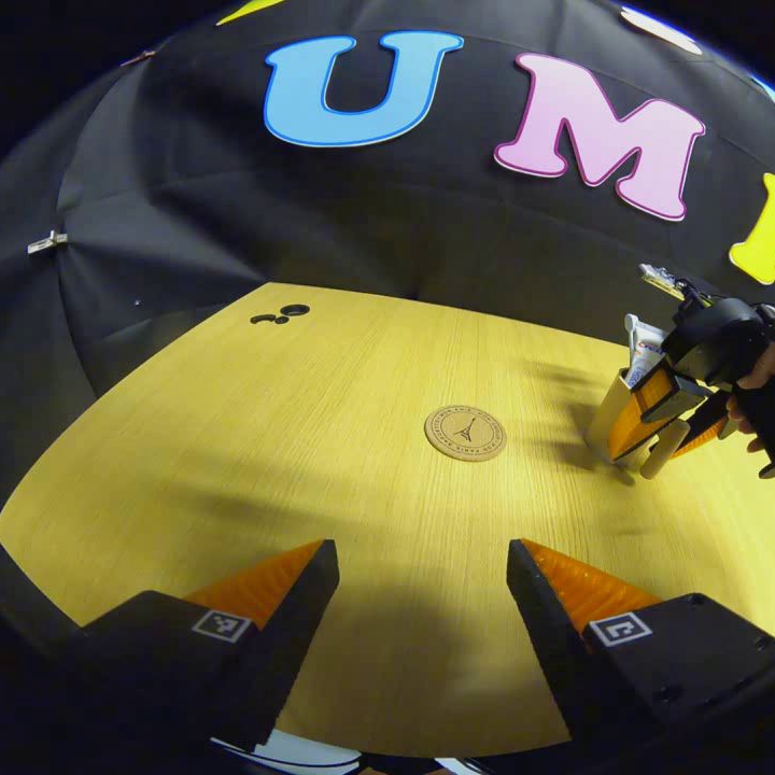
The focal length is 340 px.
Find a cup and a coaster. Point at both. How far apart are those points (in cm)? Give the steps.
Cup: at (608, 413), depth ≈ 35.7 cm
Coaster: at (465, 432), depth ≈ 37.2 cm
Gap across the image ≈ 16.8 cm
Depth gap = 37.2 − 35.7 = 1.5 cm
Straight-line distance = √(gap across the image² + depth gap²) = √(16.8² + 1.5²) = 16.9 cm
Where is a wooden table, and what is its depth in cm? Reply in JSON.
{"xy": [279, 452], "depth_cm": 30.7}
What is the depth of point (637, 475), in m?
0.350
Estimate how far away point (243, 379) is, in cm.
38.9
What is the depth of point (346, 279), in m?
0.619
